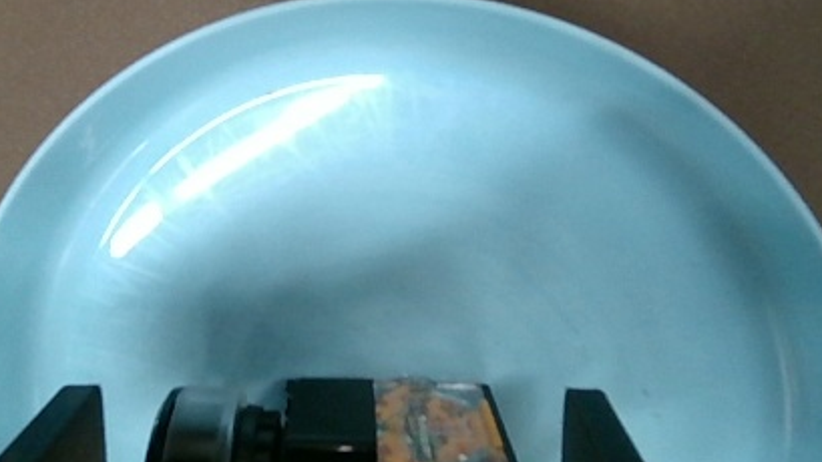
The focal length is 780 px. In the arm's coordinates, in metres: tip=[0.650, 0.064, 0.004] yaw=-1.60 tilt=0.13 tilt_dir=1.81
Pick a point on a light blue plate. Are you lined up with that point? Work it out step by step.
Light blue plate: at (372, 183)
Spot straight below the gripper: (333, 431)
Offset right in the picture ≈ 0.009 m
Offset up in the picture ≈ 0.053 m
Picture right, in the arm's axes = (cos(yaw), sin(yaw)) = (cos(-1.60), sin(-1.60)) = (-0.029, -1.000)
Picture up, in the arm's axes = (-sin(yaw), cos(yaw)) = (1.000, -0.029)
Move = offset right × picture right + offset up × picture up = 0.009 × (-0.029, -1.000) + 0.053 × (1.000, -0.029) = (0.053, -0.011) m
New position = tip + move = (0.650, 0.064) + (0.053, -0.011) = (0.703, 0.053) m
Distance to move = √(0.053² + (-0.011)²) = 0.054 m
Lined up (within 0.02 m)? 0.054 ≥ 0.02, so no
